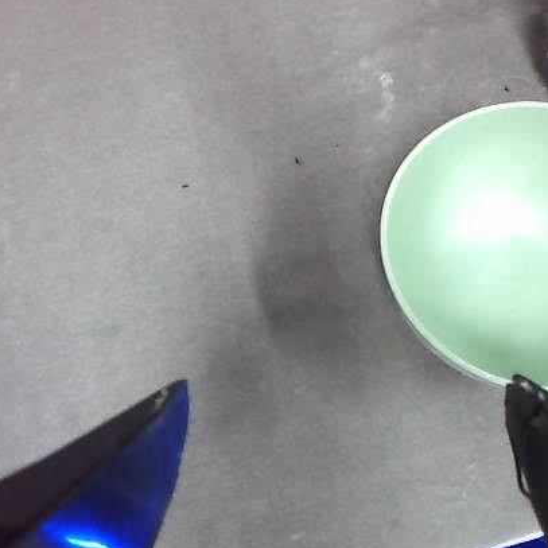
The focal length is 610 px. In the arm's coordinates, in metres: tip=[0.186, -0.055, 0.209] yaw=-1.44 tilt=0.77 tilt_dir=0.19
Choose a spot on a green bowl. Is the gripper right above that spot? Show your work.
Green bowl: pixel (543, 236)
Spot straight below the gripper: (373, 483)
Gap right in the picture ≈ 0.101 m
Gap up in the picture ≈ 0.133 m
Picture right, in the arm's axes = (cos(yaw), sin(yaw)) = (cos(-1.44), sin(-1.44)) = (0.130, -0.991)
Picture up, in the arm's axes = (-sin(yaw), cos(yaw)) = (0.991, 0.130)
Move = gap right × picture right + gap up × picture up = 0.101 × (0.130, -0.991) + 0.133 × (0.991, 0.130) = (0.145, -0.083) m
New position = tip + move = (0.186, -0.055) + (0.145, -0.083) = (0.331, -0.138) m
Length of the move = √(0.145² + (-0.083)²) = 0.167 m
Lined up (within 0.02 m)? 0.167 ≥ 0.02, so no
